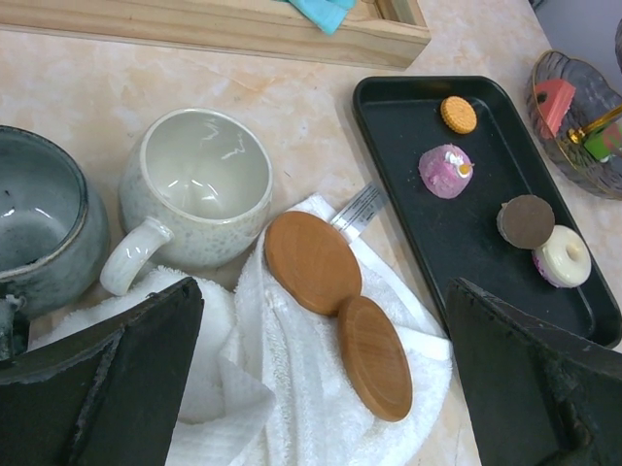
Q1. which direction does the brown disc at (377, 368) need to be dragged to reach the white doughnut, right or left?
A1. right

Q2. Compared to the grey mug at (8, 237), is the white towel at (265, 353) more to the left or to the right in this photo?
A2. right

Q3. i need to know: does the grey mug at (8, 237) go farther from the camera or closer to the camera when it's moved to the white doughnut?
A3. farther

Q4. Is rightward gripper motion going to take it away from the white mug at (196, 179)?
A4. yes

